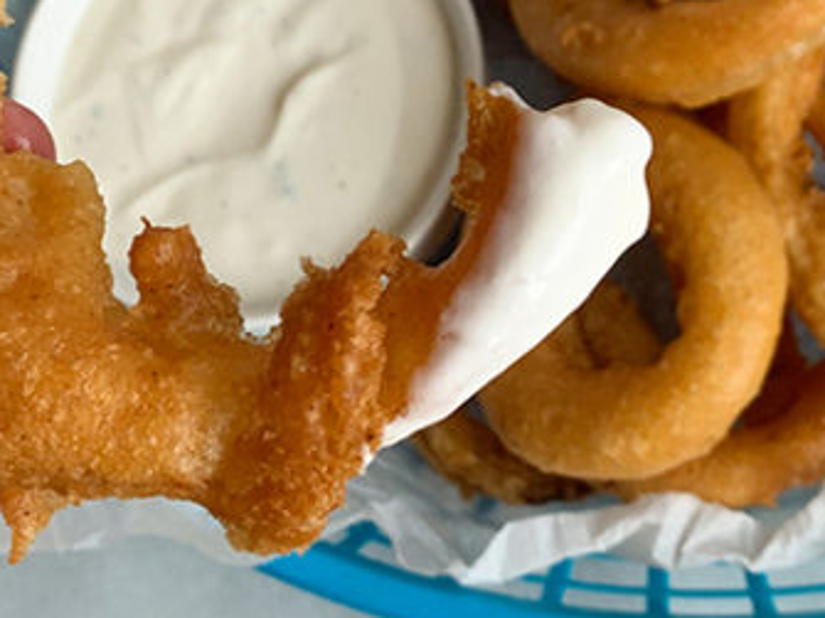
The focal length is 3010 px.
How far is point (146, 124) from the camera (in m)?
0.418
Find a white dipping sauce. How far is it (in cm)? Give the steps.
Position in the image: (259, 94)
Opposite edges: (52, 131), (456, 55)
Size in the image = √((456 − 52)² + (131 − 55)²) = 411 px
Actual size ≈ 5.7 cm
Depth = focal length × actual size / size in the image = 3010 × 5.7 / 411 = 41.7 cm
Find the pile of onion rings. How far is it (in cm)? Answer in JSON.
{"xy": [811, 84], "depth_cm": 41.5}
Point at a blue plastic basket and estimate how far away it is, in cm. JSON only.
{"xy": [658, 594], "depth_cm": 40.6}
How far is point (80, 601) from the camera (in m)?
0.428
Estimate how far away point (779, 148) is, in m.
0.411
